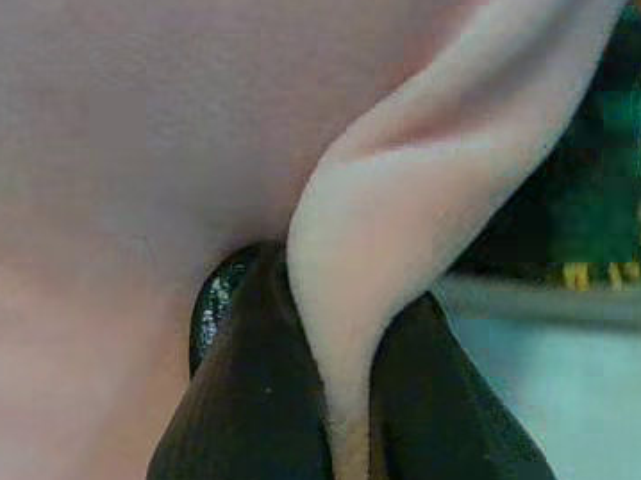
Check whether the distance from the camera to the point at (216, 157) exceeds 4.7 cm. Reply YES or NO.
YES
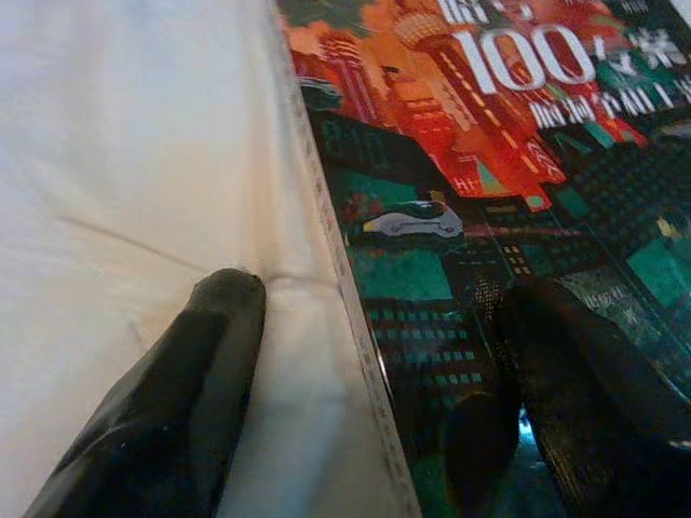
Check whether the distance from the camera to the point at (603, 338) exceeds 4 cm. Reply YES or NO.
YES
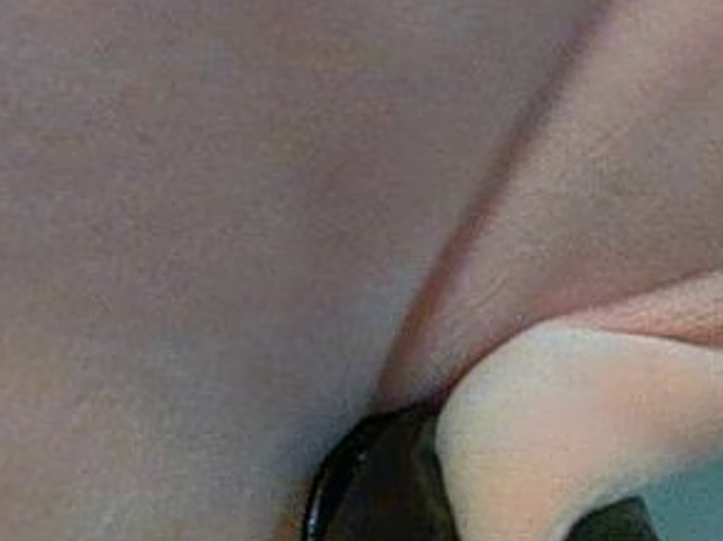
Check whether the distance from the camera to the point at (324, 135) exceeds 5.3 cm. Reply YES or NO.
YES
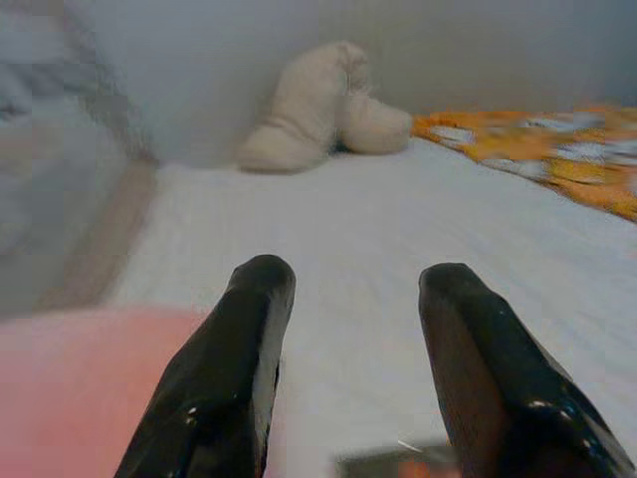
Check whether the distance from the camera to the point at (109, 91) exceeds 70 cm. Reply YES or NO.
YES
